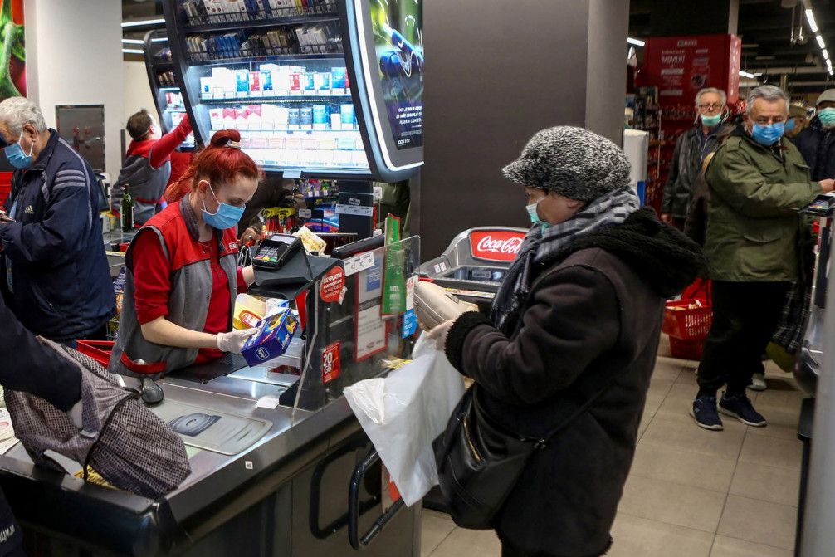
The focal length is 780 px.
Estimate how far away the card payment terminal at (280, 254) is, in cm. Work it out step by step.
Edges: (257, 268), (291, 234)
Physical size ≈ 14.4 cm
Size in pixels = √((291 − 257)² + (268 − 234)²) = 48 px
Depth = focal length × physical size ÷ size in pixels = 780 × 14.4 ÷ 48 = 234.0 cm
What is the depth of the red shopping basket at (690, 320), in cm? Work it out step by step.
Edges: (663, 320), (711, 320)
Physical size ≈ 35.2 cm
Size in pixels = 711 − 663 = 48 px
Depth = focal length × physical size ÷ size in pixels = 780 × 35.2 ÷ 48 = 572.0 cm
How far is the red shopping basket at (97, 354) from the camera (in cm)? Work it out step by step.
Edges: (76, 349), (111, 349)
Physical size ≈ 12.5 cm
Size in pixels = 111 − 76 = 35 px
Depth = focal length × physical size ÷ size in pixels = 780 × 12.5 ÷ 35 = 278.6 cm
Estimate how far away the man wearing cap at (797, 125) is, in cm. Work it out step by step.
Edges: (799, 105), (793, 142)
Physical size ≈ 35.2 cm
Size in pixels = √((799 − 793)² + (142 − 105)²) = 37 px
Depth = focal length × physical size ÷ size in pixels = 780 × 35.2 ÷ 37 = 742.1 cm
